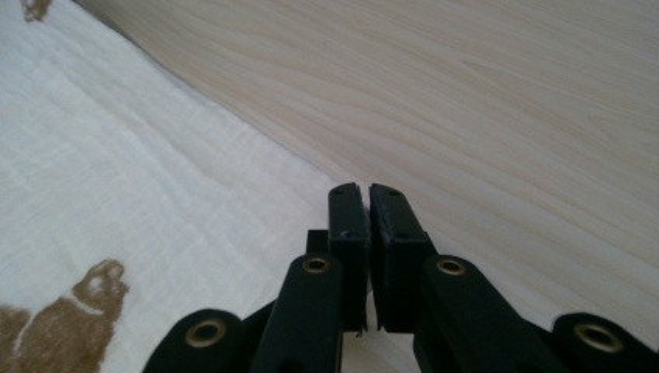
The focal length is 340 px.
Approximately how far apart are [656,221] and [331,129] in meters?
0.15

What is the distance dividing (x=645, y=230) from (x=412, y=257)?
133 mm

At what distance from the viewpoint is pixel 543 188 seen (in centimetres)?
15.3

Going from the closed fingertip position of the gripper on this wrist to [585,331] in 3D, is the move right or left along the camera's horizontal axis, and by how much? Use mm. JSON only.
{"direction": "right", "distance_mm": 32}

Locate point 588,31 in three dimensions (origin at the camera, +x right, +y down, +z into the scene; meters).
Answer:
(0.164, -0.098, 0.212)

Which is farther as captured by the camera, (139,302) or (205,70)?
(205,70)

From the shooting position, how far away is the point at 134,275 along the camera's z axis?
0.14 m

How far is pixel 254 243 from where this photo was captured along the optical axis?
0.482 feet

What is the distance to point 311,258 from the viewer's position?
0.232ft

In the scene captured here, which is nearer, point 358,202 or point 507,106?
point 358,202

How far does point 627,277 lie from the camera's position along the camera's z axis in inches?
5.13

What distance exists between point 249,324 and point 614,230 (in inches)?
6.15

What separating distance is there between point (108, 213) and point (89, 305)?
4.3cm

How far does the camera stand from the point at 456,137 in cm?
17.2

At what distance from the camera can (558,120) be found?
6.88 inches

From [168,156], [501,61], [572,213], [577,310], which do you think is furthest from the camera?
[501,61]

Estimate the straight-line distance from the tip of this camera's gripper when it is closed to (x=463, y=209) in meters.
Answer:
0.06

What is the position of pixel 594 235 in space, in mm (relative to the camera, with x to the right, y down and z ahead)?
(111, 21, 140)

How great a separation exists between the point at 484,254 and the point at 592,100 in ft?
0.38

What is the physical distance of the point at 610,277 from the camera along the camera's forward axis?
0.428 feet

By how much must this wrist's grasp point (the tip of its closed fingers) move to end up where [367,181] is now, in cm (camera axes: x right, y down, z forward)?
(0.9, -0.9, 4.9)

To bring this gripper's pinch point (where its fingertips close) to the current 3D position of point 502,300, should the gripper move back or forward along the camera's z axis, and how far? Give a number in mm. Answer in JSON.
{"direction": "back", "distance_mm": 54}

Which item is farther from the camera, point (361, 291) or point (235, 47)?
point (235, 47)

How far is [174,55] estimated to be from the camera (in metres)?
0.22

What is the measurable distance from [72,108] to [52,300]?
119 millimetres

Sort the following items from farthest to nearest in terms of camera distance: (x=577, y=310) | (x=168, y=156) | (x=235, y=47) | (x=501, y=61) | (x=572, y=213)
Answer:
(x=235, y=47), (x=501, y=61), (x=168, y=156), (x=572, y=213), (x=577, y=310)

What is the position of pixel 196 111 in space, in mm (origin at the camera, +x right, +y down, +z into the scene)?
(-76, -43, 193)
